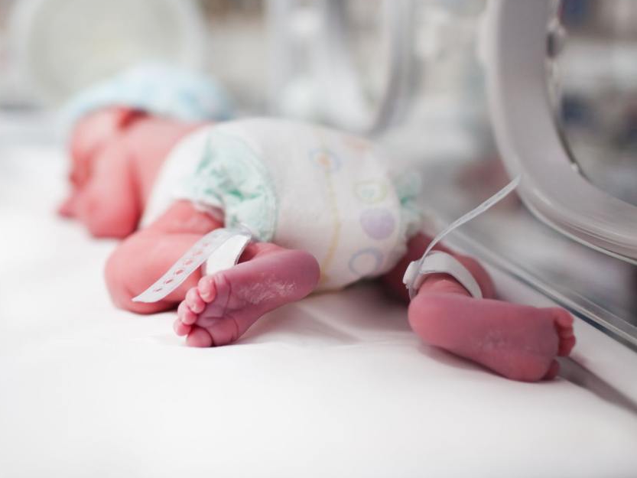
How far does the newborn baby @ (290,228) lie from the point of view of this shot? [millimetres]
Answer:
About 512 millimetres.
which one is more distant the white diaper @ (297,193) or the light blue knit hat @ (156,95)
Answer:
The light blue knit hat.
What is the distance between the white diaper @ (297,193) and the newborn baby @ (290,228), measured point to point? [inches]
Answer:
About 0.7 inches.
